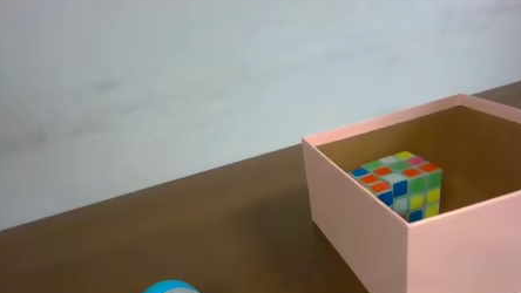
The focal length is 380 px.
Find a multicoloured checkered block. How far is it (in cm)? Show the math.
Position in the image: (401, 178)
Endpoints: (379, 160), (439, 207)
Size in the image = √((439 - 379)² + (207 - 160)²) = 76 px
Real size ≈ 7.6 cm
Depth = focal length · real size / size in the image = 380 · 7.6 / 76 = 38.0 cm
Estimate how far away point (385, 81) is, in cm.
63.1
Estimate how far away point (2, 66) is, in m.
0.497
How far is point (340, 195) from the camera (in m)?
0.325
